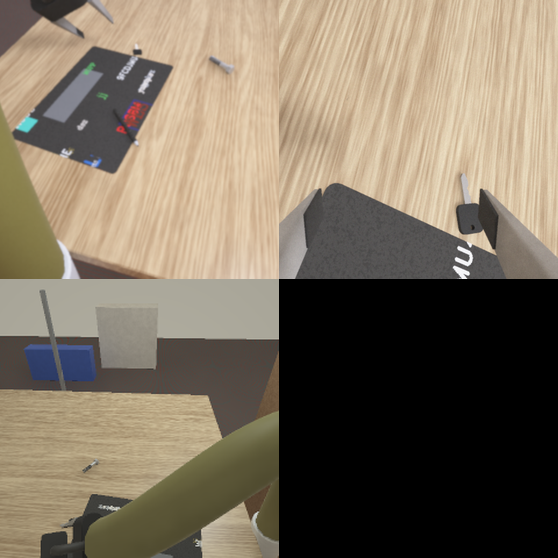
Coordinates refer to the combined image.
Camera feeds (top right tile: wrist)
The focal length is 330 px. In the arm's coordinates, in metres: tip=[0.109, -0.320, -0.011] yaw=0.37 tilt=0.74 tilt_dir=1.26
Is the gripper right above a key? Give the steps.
Key: pixel (467, 211)
Where the gripper would land, going straight down: (357, 210)
Error right in the image ≈ 0.087 m
Error up in the image ≈ 0.003 m
Image right, in the arm's axes = (cos(yaw), sin(yaw)) = (cos(0.37), sin(0.37)) = (0.932, 0.362)
Image up, in the arm's axes = (-sin(yaw), cos(yaw)) = (-0.362, 0.932)
Move = error right * image right + error up * image up = 0.087 * (0.932, 0.362) + 0.003 * (-0.362, 0.932) = (0.080, 0.034) m
Target = tip + move = (0.109, -0.320) + (0.080, 0.034) = (0.189, -0.286) m
Length of the move = sqrt(0.080^2 + 0.034^2) = 0.087 m
Lined up (within 0.02 m)? 0.087 >= 0.02, so no
